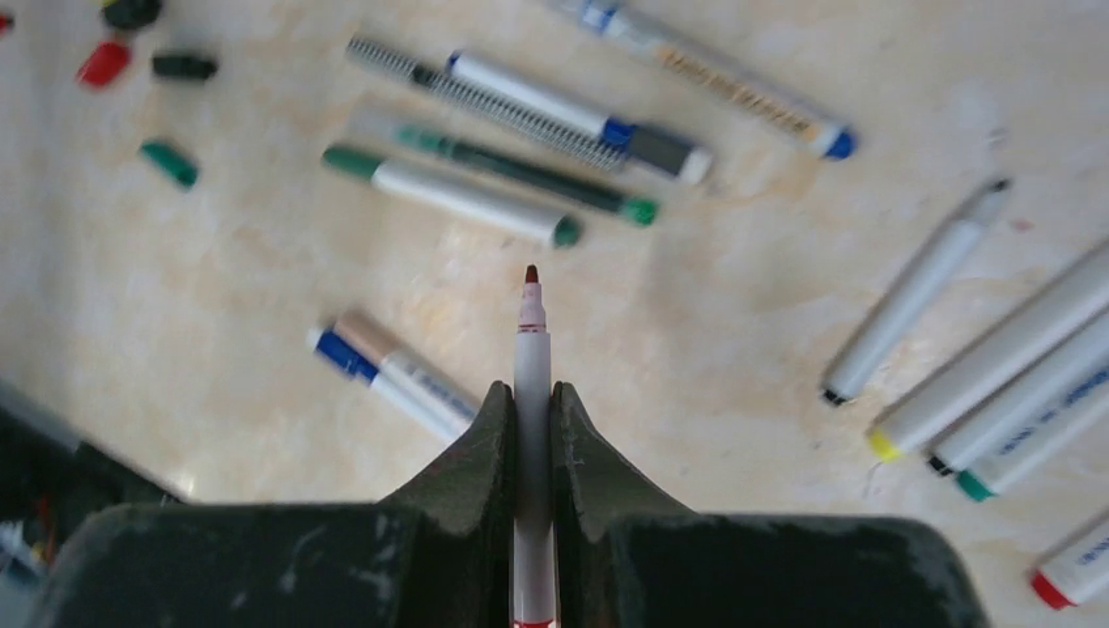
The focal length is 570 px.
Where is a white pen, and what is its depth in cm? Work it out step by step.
Position in the image: (922, 280)
Endpoints: (826, 400), (1004, 178)
Size in pixels = √((1004 - 826)² + (400 - 178)²) = 285 px
True size ≈ 8.8 cm
Distance from the camera = focal length · true size / size in pixels = 570 · 8.8 / 285 = 17.6 cm
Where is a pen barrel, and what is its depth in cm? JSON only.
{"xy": [521, 216], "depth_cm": 22.2}
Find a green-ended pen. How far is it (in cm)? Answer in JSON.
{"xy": [394, 127], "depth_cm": 24.6}
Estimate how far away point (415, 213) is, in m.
0.25
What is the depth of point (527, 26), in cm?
21.8
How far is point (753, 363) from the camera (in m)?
0.21
